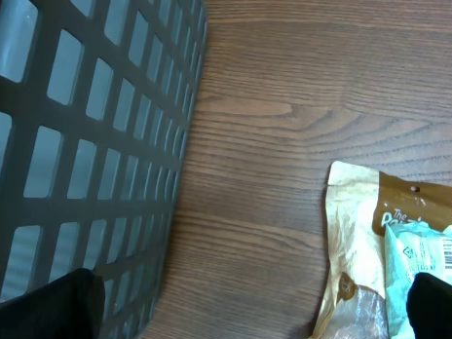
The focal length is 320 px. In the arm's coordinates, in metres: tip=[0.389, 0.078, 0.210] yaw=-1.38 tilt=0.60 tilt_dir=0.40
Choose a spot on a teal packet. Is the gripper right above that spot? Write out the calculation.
Teal packet: at (429, 258)
Spot straight below the gripper: (279, 238)
Gap right in the picture ≈ 0.118 m
Gap up in the picture ≈ -0.010 m
Picture right, in the arm's axes = (cos(yaw), sin(yaw)) = (cos(-1.38), sin(-1.38)) = (0.190, -0.982)
Picture up, in the arm's axes = (-sin(yaw), cos(yaw)) = (0.982, 0.190)
Move = gap right × picture right + gap up × picture up = 0.118 × (0.190, -0.982) + (-0.010) × (0.982, 0.190) = (0.013, -0.118) m
Goal = tip + move = (0.389, 0.078) + (0.013, -0.118) = (0.402, -0.040) m
Distance to move = √(0.013² + (-0.118)²) = 0.119 m
Lined up (within 0.02 m)? 0.119 ≥ 0.02, so no
